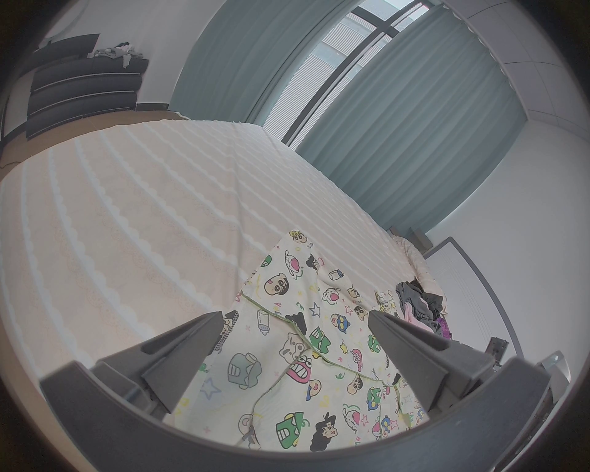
In three-dimensional space, how far apart are the point at (x=420, y=232) and the point at (x=420, y=235) in centimetres?
Answer:
Approximately 5.2 centimetres.
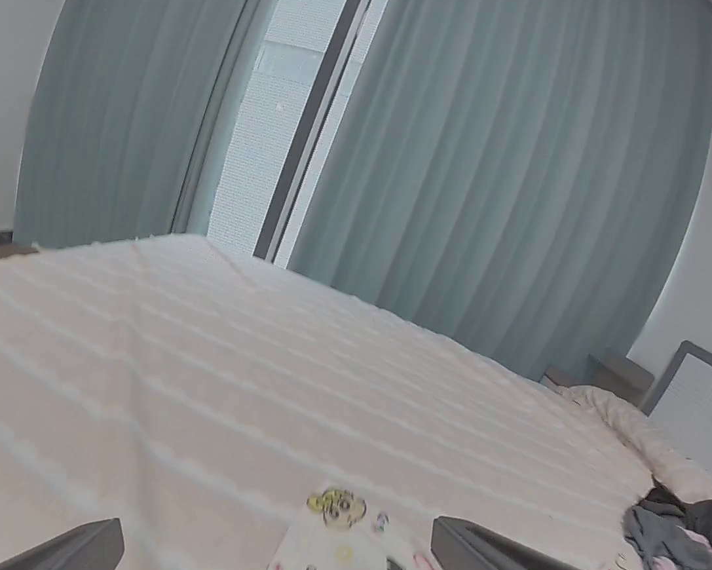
In three-dimensional space, how far apart are the point at (x=413, y=542) and the point at (x=339, y=150) in centimetres?
Answer:
Approximately 138.3 centimetres.
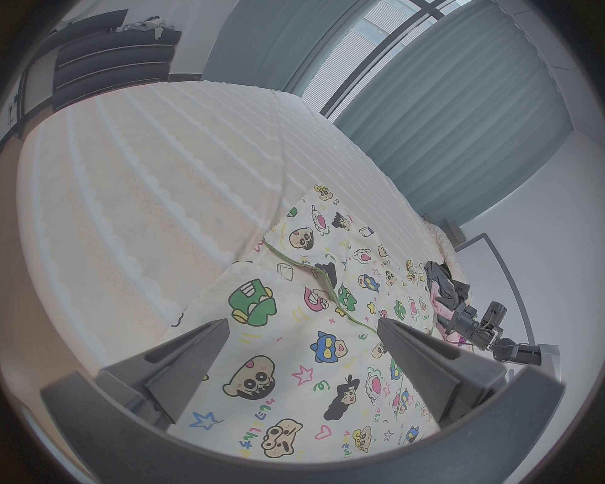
In three-dimensional space, how far apart are the point at (x=282, y=201) and the point at (x=242, y=310) in centimetres?
Answer:
Approximately 18.5 centimetres.
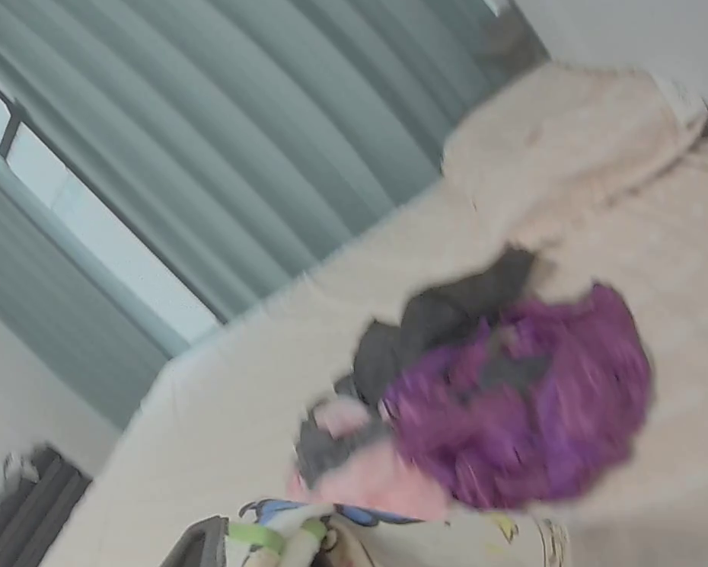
In three-dimensional space, how far apart are the point at (x=17, y=503) and the point at (x=319, y=78) in centimetres?
Answer:
Approximately 298.2 centimetres.
